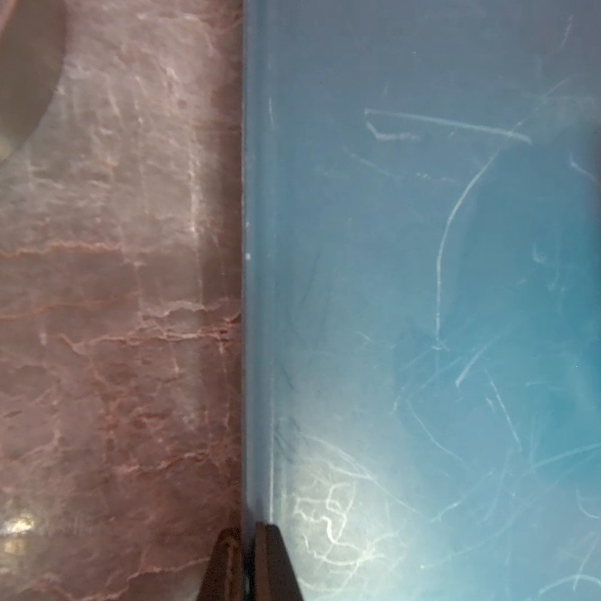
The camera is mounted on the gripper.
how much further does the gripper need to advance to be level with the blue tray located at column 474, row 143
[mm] 49 mm
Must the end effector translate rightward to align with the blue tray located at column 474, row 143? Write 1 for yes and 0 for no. 1
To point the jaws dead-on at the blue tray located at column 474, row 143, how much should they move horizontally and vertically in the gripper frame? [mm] 60 mm to the right and 85 mm up
